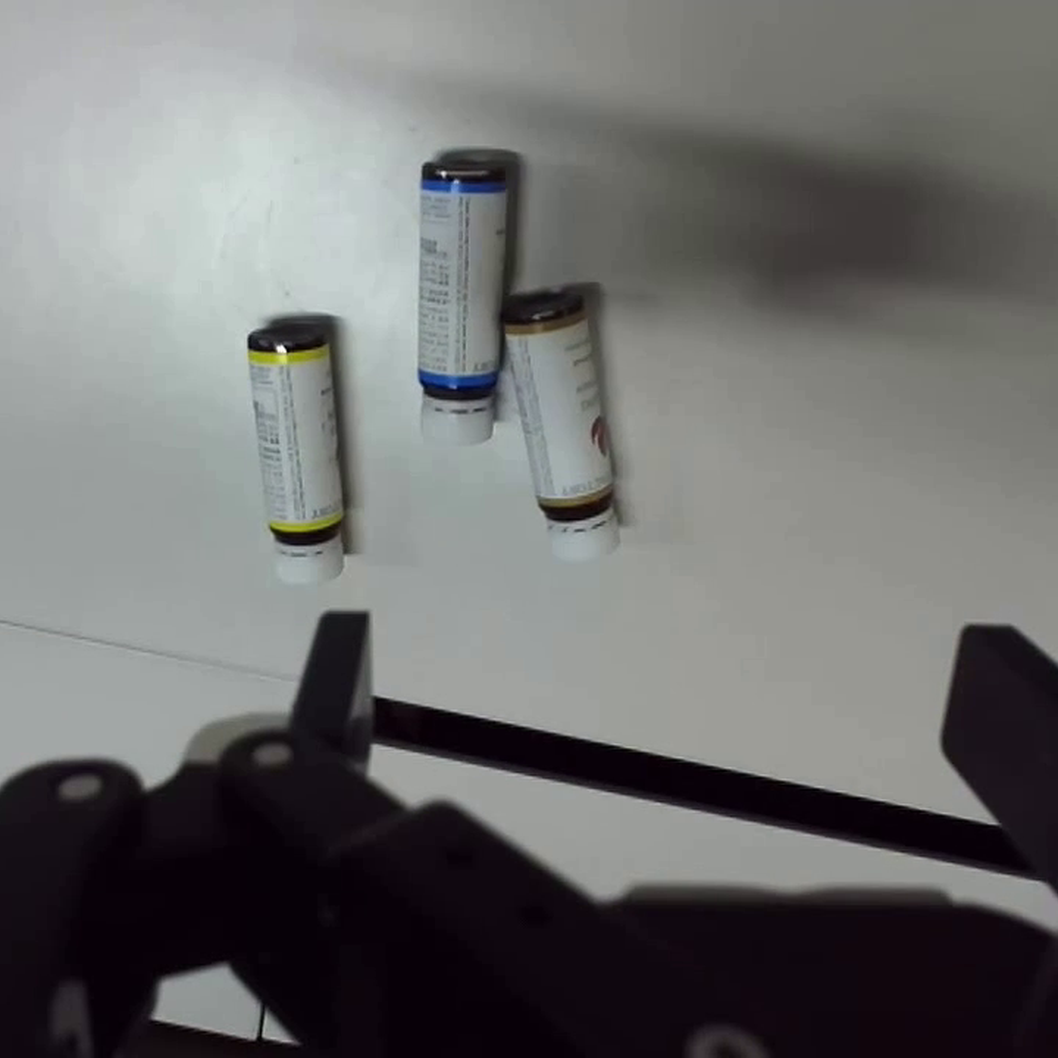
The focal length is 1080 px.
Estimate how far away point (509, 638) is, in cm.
36.1
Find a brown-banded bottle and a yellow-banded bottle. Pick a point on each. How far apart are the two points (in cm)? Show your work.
Brown-banded bottle: at (566, 412), depth ≈ 30.8 cm
Yellow-banded bottle: at (297, 437), depth ≈ 31.9 cm
Difference across the image ≈ 7.9 cm
Depth difference = 31.9 - 30.8 = 1.1 cm
Total distance = √(difference across the image² + depth difference²) = √(7.9² + 1.1²) = 8.0 cm
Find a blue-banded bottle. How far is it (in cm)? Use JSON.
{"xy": [463, 287], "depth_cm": 29.7}
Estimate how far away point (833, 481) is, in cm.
33.0
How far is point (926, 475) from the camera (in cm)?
32.7
